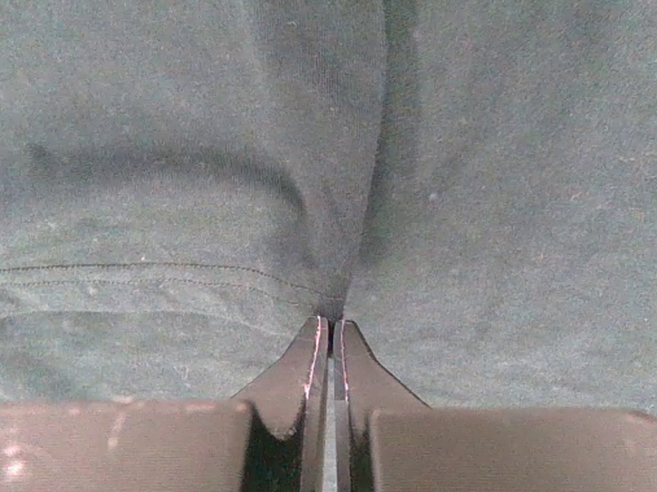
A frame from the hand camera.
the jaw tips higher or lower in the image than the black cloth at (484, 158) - lower
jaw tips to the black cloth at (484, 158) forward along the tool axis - 3.5 cm
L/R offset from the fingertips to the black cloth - right by 4.4 cm
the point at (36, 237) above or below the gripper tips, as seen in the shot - above
